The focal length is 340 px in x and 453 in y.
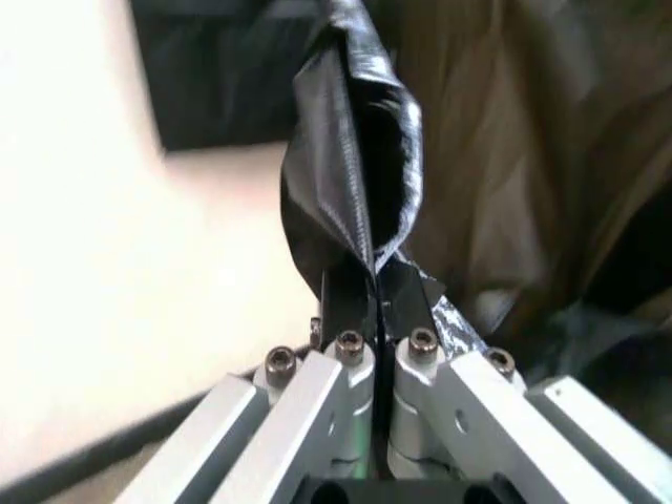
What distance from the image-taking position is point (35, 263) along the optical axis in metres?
0.396

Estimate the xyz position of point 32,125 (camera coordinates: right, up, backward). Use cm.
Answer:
(-31.0, 9.8, -34.6)

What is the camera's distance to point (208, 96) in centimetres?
38.3

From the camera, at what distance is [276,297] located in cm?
59.8

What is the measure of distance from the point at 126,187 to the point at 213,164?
0.105 m

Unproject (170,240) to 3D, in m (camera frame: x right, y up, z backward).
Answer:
(-0.225, 0.013, -0.466)

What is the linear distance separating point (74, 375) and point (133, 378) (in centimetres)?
7.7

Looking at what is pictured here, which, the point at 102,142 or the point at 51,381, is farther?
the point at 51,381

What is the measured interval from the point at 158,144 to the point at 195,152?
44 mm

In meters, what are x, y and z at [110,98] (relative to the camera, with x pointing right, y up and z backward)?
(-0.244, 0.127, -0.368)

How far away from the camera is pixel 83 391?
0.493m

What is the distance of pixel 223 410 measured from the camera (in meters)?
0.074

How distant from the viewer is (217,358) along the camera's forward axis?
0.591m

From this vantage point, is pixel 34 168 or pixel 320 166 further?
pixel 34 168

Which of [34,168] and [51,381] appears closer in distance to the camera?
[34,168]

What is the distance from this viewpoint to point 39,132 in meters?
0.351

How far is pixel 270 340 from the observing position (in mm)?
631

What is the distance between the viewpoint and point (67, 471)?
1.750ft

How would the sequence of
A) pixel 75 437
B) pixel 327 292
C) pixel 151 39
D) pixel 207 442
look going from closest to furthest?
pixel 207 442 < pixel 327 292 < pixel 151 39 < pixel 75 437

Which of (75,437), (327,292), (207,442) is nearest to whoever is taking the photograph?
(207,442)

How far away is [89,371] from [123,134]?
0.896 feet

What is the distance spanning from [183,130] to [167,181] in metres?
0.068

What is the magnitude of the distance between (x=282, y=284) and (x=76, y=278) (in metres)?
0.290
